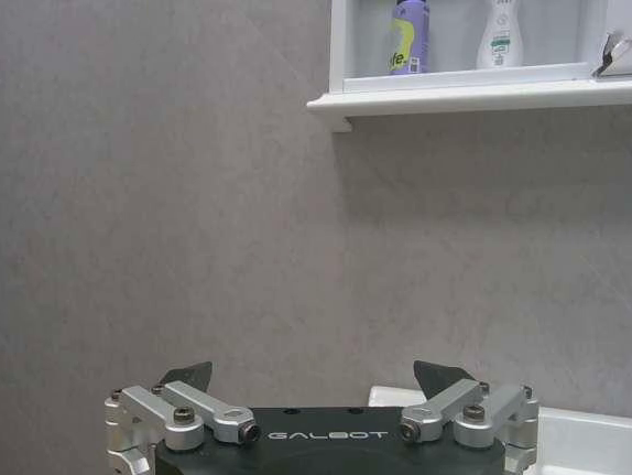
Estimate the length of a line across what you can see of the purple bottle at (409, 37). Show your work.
Actual size ≈ 3.9 cm
Edges: (394, 37), (427, 37)
Size in pixels = 427 - 394 = 33 px
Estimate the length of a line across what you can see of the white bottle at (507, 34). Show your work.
Actual size ≈ 3.7 cm
Edges: (485, 34), (520, 34)
Size in pixels = 520 - 485 = 35 px
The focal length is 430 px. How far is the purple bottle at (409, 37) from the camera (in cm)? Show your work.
Depth = focal length * actual size / size in pixels = 430 * 3.9 / 33 = 50.8 cm
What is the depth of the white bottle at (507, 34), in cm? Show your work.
Depth = focal length * actual size / size in pixels = 430 * 3.7 / 35 = 45.5 cm
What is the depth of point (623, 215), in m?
0.52
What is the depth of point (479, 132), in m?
0.56
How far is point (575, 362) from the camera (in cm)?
55.2
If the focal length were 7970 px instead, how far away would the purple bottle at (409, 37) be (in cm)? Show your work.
Depth = focal length * actual size / size in pixels = 7970 * 3.9 / 33 = 941.9 cm
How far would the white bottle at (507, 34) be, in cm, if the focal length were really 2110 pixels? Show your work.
Depth = focal length * actual size / size in pixels = 2110 * 3.7 / 35 = 223.1 cm
